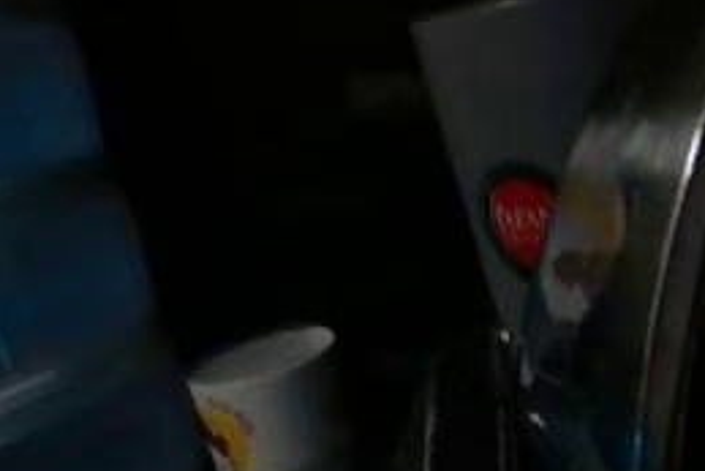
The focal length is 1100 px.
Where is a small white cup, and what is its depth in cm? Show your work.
Position in the image: (265, 393)
Edge pixels: (208, 440), (335, 409)
Size in the image = √((335 − 208)² + (440 − 409)²) = 131 px
Real size ≈ 7.4 cm
Depth = focal length × real size / size in the image = 1100 × 7.4 / 131 = 62.1 cm
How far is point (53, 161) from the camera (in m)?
0.58
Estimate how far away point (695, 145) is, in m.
0.07
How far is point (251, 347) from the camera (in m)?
0.67
